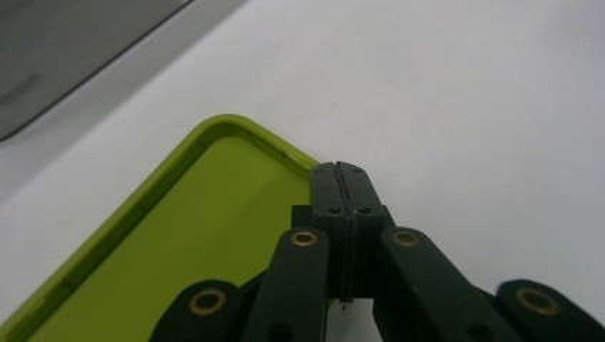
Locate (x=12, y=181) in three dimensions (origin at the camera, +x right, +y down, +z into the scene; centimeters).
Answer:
(-11.7, 0.4, 12.3)

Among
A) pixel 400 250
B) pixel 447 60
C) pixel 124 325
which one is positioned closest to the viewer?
pixel 400 250

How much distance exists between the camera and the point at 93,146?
0.129 metres

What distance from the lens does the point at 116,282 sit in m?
0.110

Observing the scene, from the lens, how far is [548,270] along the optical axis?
0.112 m

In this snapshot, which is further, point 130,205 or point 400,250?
point 130,205

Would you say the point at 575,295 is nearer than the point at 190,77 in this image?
Yes

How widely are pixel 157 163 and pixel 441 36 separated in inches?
5.77

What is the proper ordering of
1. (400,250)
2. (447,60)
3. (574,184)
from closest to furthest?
(400,250) → (574,184) → (447,60)

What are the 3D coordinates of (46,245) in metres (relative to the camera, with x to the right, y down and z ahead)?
(-0.095, 0.028, 0.114)

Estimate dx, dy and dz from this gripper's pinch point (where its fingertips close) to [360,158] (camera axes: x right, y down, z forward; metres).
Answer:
(0.014, -0.012, 0.015)

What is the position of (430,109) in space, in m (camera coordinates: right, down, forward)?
(0.057, -0.028, 0.138)

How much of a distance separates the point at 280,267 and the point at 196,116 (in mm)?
95

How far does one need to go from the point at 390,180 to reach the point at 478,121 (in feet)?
0.165

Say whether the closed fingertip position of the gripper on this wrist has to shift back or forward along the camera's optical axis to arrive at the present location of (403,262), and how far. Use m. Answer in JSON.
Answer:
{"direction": "back", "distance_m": 0.050}

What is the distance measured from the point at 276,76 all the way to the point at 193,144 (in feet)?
0.161

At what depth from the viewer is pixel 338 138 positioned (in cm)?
13.2

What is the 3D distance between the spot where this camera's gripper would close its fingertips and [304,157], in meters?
0.021

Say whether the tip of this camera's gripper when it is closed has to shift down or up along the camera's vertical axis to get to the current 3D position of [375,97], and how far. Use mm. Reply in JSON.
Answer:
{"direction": "up", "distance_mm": 41}

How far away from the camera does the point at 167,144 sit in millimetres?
130

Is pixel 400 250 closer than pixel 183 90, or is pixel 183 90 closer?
pixel 400 250

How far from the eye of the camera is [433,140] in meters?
0.132

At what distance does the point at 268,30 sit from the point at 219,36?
0.025m

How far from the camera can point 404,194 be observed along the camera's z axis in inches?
4.82

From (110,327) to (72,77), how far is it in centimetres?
10.4

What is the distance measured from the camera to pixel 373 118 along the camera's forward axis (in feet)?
0.444

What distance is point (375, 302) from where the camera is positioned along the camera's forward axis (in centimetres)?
7.8
